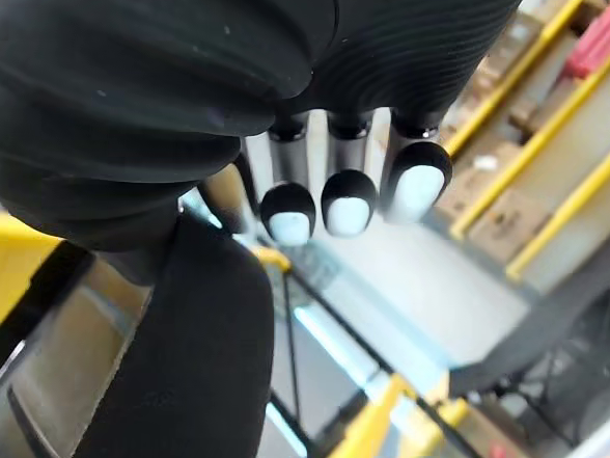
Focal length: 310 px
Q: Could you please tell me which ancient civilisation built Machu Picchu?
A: The Inca
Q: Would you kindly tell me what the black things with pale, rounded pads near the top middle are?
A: Robot hand fingertips
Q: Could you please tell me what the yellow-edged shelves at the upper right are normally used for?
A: They are normally used for storing items such as boxes.
Q: Depth estimate for point (x=208, y=264), please. Answer in a sentence.
A: Point (x=208, y=264) sits 100 millimetres from the camera.
Q: How far away does the spot located at (x=184, y=369) sit from the point where this was shot? Answer in a sentence.
A: The estimated depth of the spot located at (x=184, y=369) from the camera is 85 millimetres.
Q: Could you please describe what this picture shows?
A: A black robotic hand with pale fingertip pads is seen close up, with a blurry, tilted view of a light floor, yellow and black frames, and yellow-edged shelves holding boxes behind it.
